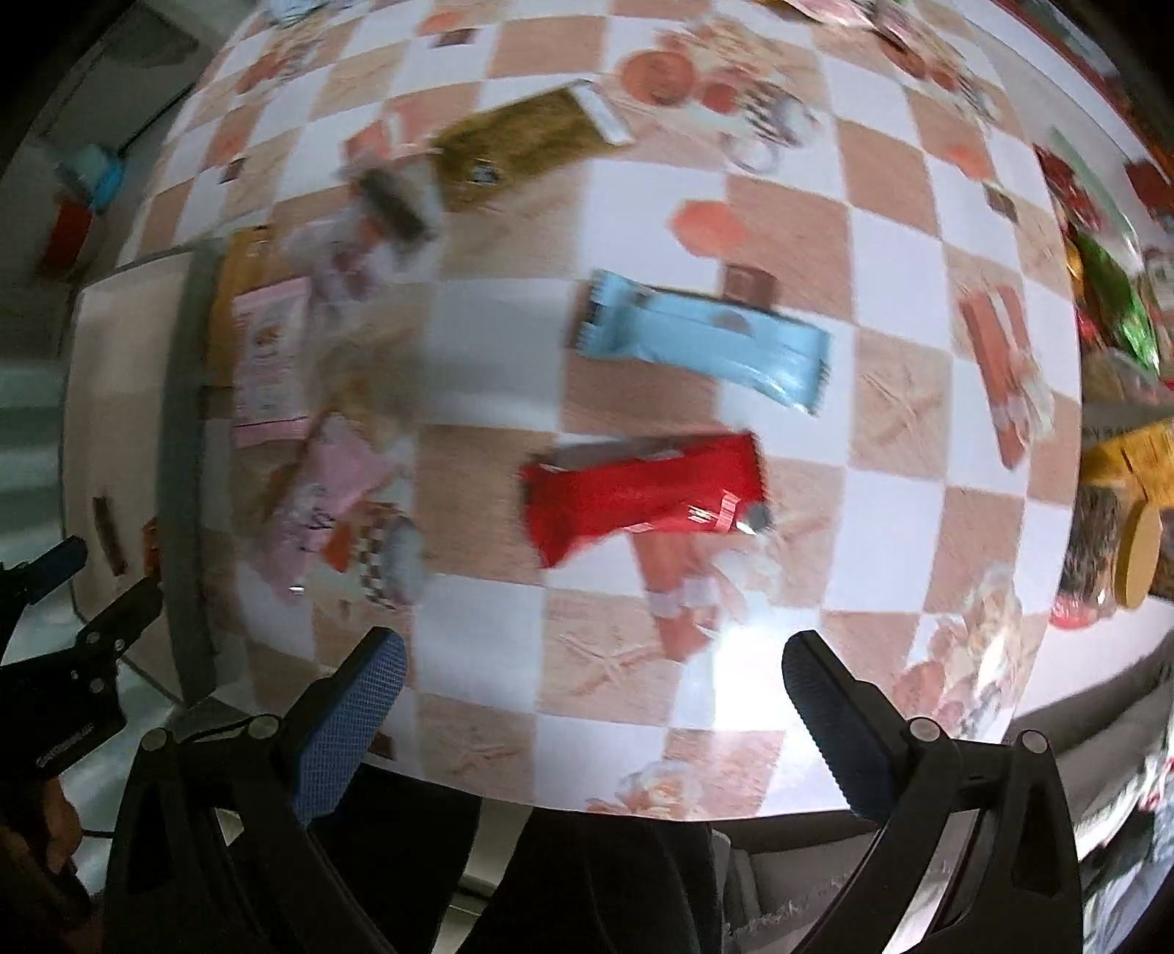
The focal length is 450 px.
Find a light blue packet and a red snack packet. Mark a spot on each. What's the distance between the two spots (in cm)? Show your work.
Light blue packet: at (768, 352), depth ≈ 16.5 cm
Red snack packet: at (703, 485), depth ≈ 17.3 cm
Difference in the image plane ≈ 6.0 cm
Depth difference = 17.3 − 16.5 = 0.8 cm
Distance = √(difference in the image plane² + depth difference²) = √(6.0² + 0.8²) = 6.1 cm
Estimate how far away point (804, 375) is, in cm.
16.7
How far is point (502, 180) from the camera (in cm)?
17.3
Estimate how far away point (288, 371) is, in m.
0.176
